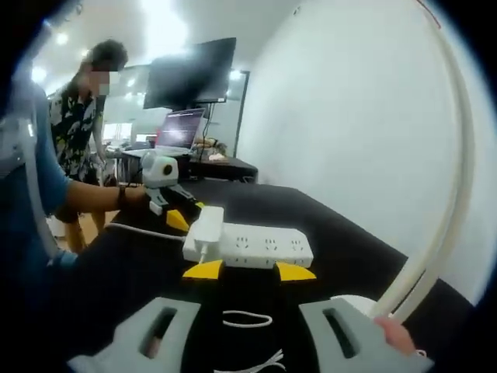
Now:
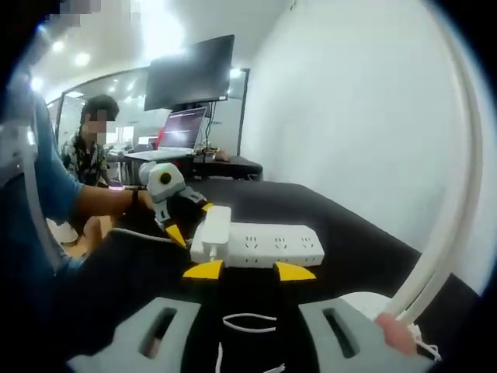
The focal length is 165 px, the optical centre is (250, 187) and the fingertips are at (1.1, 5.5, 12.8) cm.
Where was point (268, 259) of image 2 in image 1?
[257, 259]
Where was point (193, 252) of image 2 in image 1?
[186, 249]
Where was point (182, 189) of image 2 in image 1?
[173, 184]
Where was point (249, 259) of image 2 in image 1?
[239, 259]
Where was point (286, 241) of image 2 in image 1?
[276, 243]
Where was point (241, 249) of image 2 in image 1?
[232, 248]
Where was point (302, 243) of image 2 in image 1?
[292, 246]
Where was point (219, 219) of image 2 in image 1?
[212, 219]
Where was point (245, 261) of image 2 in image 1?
[236, 260]
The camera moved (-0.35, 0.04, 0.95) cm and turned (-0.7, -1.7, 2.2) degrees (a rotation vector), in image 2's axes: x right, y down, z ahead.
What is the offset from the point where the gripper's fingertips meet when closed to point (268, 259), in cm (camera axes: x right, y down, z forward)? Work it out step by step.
Same point in image 1: (257, 259)
Lens distortion: small
Without the rotation = (257, 259) rotated by (0.7, 1.7, -2.2) degrees = (265, 256)
Parallax in x = 265 - 268 = -3 px, too small to triangulate
Depth by eye ≈ 21.0 cm
Right of the camera ≈ 2.5 cm
Down from the camera ≈ 9.8 cm
From the fingertips = (right, down, depth) - fingertips = (2.5, 9.8, 21.0) - (1.1, 5.5, 12.8) = (1.4, 4.3, 8.2) cm
If I closed now, would that point be between the fingertips? no
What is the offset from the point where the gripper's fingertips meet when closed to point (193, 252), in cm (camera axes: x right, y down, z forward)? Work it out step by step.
Same point in image 1: (186, 249)
Lens distortion: small
Without the rotation = (186, 249) rotated by (0.7, 1.7, -2.2) degrees = (194, 248)
Parallax in y = 248 - 252 = -4 px, too small to triangulate
Depth by eye ≈ 20.0 cm
Right of the camera ≈ -7.6 cm
Down from the camera ≈ 8.7 cm
From the fingertips = (right, down, depth) - fingertips = (-7.6, 8.7, 20.0) - (1.1, 5.5, 12.8) = (-8.7, 3.2, 7.2) cm
If I closed now, would that point be between the fingertips? no
